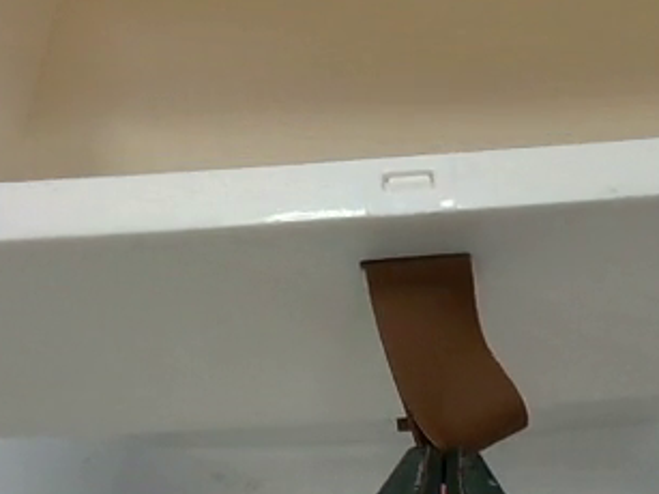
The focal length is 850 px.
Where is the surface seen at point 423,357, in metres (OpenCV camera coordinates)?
(0.017, 0.020, 0.150)

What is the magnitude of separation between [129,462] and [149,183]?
25.0cm

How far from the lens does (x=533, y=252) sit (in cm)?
15.1

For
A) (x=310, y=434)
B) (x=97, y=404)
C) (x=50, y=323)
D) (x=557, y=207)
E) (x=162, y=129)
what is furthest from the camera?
(x=310, y=434)

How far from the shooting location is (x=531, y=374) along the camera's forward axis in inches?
7.29

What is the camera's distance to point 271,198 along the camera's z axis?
5.88 inches

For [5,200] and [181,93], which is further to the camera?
[181,93]

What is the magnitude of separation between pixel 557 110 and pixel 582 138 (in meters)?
0.01

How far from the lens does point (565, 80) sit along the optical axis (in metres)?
0.23

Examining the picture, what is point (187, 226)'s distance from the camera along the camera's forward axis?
0.487 ft

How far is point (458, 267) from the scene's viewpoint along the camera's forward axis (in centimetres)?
15.3

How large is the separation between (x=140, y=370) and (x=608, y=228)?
100 millimetres

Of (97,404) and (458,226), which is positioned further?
(97,404)

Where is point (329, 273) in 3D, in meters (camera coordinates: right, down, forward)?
(0.000, 0.005, 0.157)

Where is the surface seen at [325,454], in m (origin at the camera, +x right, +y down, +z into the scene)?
(-0.002, 0.090, 0.364)

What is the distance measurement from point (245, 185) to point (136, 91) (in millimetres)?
103

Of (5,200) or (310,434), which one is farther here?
(310,434)

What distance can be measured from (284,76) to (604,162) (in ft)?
0.38

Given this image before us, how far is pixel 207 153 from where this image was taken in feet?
0.77

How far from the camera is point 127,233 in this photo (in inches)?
5.87

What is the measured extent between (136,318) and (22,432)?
0.06 meters

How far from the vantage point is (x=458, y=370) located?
0.490 ft

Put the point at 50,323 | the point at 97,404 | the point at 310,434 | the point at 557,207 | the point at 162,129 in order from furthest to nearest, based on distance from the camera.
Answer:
the point at 310,434 → the point at 162,129 → the point at 97,404 → the point at 50,323 → the point at 557,207
